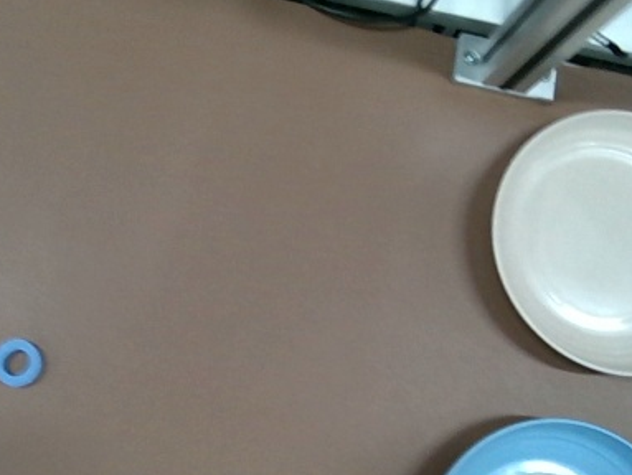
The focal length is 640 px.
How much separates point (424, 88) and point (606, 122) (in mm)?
140

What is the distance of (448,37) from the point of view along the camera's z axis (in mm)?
527

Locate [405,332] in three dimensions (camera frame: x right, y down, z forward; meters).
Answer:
(0.063, 0.069, 0.470)

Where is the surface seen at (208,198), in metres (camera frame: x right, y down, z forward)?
(-0.079, -0.028, 0.463)

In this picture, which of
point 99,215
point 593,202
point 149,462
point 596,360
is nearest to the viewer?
point 149,462

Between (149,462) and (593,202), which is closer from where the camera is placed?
(149,462)

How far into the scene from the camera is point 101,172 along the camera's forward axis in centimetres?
45.2

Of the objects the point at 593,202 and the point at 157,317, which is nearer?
the point at 157,317

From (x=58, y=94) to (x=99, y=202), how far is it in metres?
0.087

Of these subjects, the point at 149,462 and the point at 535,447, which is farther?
the point at 535,447

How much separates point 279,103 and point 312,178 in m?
0.063

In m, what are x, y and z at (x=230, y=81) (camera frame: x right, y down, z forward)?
(-0.065, -0.117, 0.486)

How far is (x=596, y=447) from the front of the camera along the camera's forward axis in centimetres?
46.5

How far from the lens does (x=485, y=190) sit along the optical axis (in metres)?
0.506

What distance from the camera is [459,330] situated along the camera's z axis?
0.478 m

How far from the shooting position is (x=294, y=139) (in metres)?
0.485

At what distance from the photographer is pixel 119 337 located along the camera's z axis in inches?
16.93

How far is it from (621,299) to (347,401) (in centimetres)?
22.3

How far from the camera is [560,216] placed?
507 millimetres

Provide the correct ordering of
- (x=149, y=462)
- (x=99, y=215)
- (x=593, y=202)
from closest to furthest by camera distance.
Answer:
(x=149, y=462) < (x=99, y=215) < (x=593, y=202)

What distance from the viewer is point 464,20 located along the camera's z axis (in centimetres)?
53.4

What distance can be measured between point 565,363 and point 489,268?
89 mm

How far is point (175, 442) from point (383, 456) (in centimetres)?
14.6
